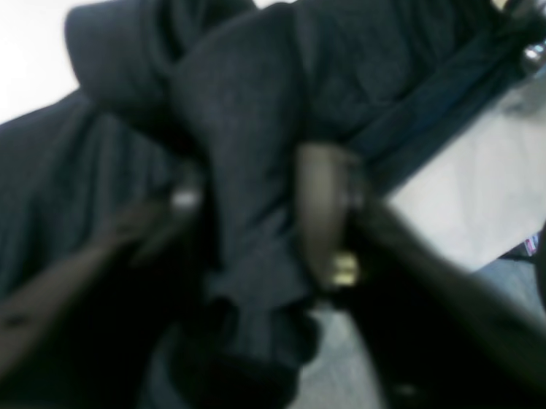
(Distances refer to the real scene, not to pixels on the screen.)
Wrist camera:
Pixel column 518, row 106 lies at a distance from pixel column 469, row 131 of about 1.6 in.
The range from the camera to pixel column 458, row 201 is 9.4 in.
The image puts pixel column 468, row 248 at a depth of 9.5 in.
